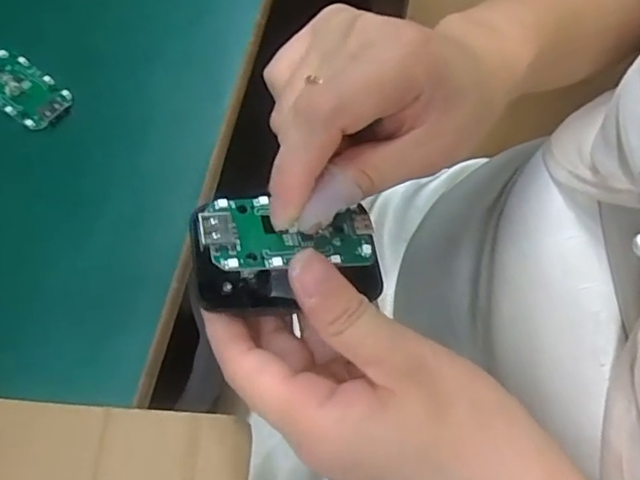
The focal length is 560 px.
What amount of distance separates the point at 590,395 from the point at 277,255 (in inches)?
6.06

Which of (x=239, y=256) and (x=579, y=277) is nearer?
(x=239, y=256)

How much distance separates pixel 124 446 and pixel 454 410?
136mm

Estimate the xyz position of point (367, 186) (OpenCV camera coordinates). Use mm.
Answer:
(17, -20, 203)

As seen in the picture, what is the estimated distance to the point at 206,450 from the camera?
0.754 feet

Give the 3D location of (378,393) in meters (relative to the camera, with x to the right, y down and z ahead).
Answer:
(0.018, 0.048, 0.179)

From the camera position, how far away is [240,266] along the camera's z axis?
0.191 meters

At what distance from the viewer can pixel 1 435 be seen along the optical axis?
0.743 feet

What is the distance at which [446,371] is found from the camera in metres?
0.180

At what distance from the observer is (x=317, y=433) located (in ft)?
0.576

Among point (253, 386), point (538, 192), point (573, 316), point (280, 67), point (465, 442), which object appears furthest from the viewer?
point (538, 192)

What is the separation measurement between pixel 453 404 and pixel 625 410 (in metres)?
0.109

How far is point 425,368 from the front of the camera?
17.9cm

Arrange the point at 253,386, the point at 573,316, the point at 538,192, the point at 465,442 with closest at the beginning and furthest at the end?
the point at 465,442
the point at 253,386
the point at 573,316
the point at 538,192

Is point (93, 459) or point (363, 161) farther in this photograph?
point (93, 459)

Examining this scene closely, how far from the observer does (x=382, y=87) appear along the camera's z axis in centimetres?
17.9

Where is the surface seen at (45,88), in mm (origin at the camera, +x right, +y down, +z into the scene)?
(-151, -84, 301)

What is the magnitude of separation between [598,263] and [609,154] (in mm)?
49

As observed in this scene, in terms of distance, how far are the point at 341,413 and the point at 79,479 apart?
0.118 meters

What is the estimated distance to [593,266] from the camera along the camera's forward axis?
0.843ft

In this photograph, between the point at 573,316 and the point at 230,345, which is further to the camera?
the point at 573,316

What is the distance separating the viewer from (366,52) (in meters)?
0.187

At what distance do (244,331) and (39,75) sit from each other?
20.8cm
